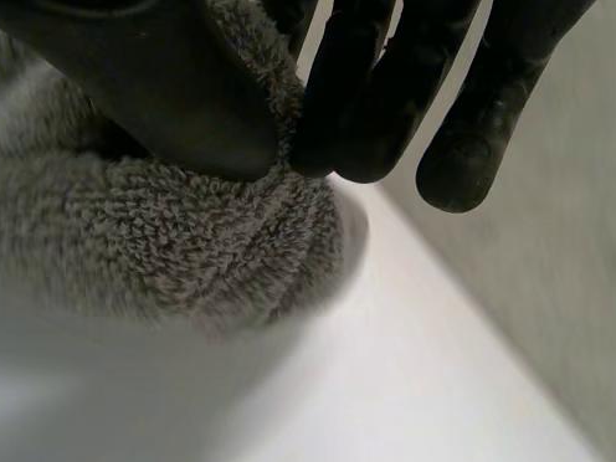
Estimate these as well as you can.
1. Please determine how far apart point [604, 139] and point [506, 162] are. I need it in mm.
about 101 mm
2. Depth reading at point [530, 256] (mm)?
about 567 mm
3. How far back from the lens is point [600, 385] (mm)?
about 542 mm
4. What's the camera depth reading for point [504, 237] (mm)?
about 581 mm
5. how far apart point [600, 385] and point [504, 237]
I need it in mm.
about 187 mm
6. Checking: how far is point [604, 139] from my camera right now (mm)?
about 523 mm
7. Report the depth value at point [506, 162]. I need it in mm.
about 574 mm
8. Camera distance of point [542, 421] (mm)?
about 538 mm
